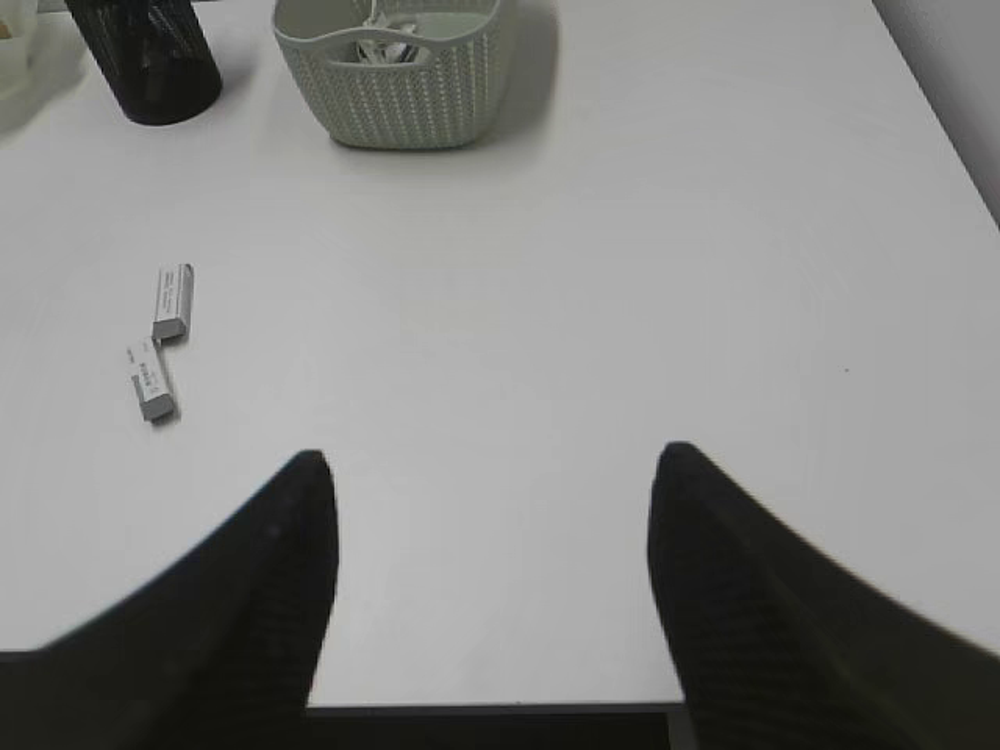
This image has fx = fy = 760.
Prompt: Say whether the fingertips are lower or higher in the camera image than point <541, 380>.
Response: lower

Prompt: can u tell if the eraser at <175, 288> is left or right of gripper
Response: left

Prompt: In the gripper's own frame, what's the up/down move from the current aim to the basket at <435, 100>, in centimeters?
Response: up by 1.3 cm

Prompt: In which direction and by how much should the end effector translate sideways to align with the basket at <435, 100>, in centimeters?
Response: left by 3.1 cm

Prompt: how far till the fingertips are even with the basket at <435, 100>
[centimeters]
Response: 41.3 cm

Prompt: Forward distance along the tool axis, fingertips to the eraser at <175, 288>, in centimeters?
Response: 33.4 cm

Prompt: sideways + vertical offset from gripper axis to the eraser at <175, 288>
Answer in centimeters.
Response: left by 18.3 cm, then down by 8.4 cm

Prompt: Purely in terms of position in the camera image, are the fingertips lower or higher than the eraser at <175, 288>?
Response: lower

